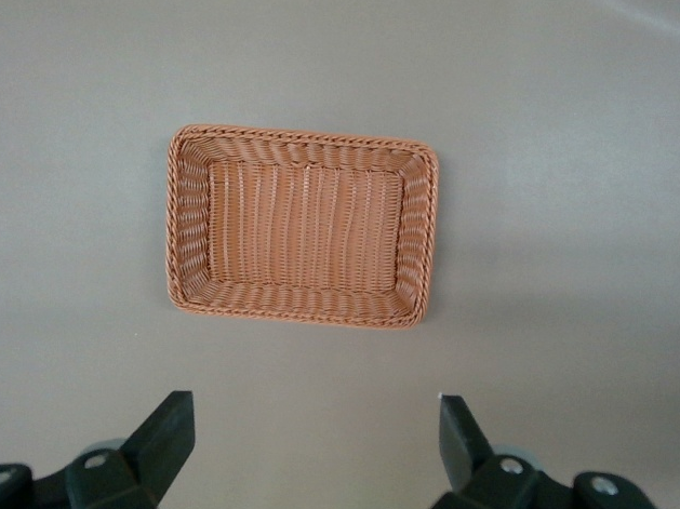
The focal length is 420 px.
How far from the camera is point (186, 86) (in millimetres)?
577

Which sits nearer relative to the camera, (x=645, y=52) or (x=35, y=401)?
(x=645, y=52)

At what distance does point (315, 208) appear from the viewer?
59.2 centimetres

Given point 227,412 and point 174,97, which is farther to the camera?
point 227,412

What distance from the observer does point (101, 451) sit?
10.8cm

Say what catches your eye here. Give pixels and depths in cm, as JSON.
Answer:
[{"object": "basket", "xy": [189, 228], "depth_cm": 57.0}]

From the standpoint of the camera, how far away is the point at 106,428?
63.1cm

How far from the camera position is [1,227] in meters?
0.600

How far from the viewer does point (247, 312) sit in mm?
555

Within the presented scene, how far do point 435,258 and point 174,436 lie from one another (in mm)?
505

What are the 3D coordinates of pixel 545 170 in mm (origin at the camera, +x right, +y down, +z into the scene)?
(289, -118, 585)

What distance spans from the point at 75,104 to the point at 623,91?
758 millimetres

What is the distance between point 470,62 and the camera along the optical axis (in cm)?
57.0

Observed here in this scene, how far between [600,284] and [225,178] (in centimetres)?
56.0

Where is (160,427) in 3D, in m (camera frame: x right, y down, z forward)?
(-0.053, 0.051, 0.123)

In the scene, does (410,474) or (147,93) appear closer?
(147,93)

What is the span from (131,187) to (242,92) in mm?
206

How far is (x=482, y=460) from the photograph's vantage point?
0.112m
